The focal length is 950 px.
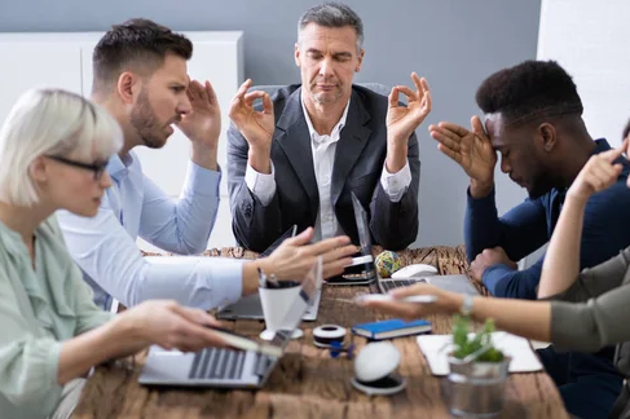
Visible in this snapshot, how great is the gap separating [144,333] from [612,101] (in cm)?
267

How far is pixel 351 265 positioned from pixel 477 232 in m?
0.43

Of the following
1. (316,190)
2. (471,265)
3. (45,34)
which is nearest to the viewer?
(471,265)

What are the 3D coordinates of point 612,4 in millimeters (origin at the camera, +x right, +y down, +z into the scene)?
(1219, -840, 3850)

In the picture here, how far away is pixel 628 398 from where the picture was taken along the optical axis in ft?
6.69

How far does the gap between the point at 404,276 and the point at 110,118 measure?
0.98m

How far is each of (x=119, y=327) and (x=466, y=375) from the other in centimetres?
65

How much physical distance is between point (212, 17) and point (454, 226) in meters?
1.59

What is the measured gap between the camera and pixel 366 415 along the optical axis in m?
1.70

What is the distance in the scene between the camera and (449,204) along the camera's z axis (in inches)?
188

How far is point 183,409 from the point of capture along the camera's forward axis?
5.73 feet

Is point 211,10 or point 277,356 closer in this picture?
point 277,356

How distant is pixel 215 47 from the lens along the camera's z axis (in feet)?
13.7

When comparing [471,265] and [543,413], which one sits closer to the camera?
[543,413]

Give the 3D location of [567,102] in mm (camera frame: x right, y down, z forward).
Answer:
(668, -283, 2497)

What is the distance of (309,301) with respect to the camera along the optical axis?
6.72 ft

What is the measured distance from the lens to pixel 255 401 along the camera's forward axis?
1770 millimetres

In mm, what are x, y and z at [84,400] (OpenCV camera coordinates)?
(-429, 355, 1790)

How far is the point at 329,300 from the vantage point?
238 cm

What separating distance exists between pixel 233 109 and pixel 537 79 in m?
1.01

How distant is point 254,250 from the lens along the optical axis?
10.3 ft

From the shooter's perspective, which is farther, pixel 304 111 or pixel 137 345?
pixel 304 111

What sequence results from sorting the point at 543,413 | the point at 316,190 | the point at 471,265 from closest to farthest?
the point at 543,413, the point at 471,265, the point at 316,190
